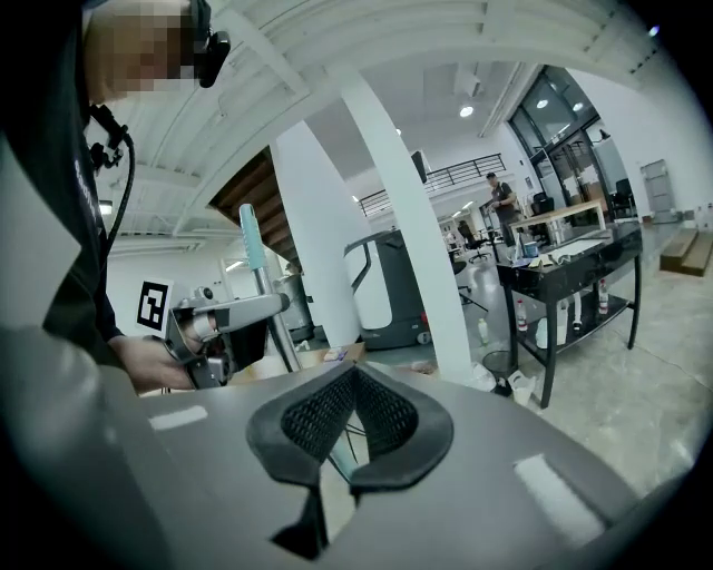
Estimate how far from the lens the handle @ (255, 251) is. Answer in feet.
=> 0.6 feet
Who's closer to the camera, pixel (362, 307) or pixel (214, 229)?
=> pixel (362, 307)
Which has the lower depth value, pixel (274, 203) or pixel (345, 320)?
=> pixel (345, 320)
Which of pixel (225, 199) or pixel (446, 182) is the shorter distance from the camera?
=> pixel (225, 199)
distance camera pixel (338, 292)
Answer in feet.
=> 5.5 feet
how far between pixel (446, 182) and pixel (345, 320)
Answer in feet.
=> 21.8 feet
